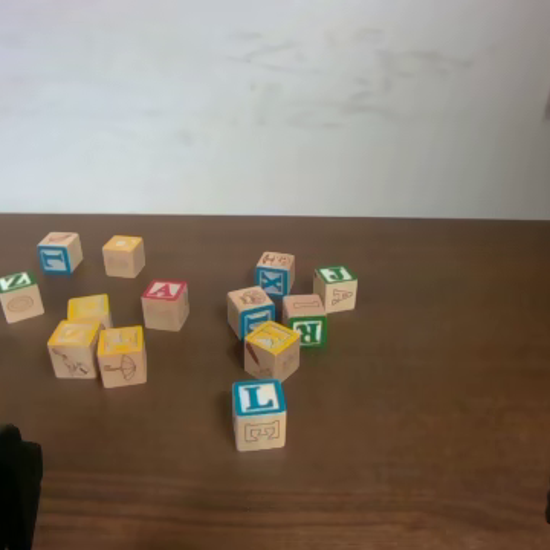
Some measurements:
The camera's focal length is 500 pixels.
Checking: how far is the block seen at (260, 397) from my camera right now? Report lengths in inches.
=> 12.0 in
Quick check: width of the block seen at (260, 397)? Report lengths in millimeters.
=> 31 mm
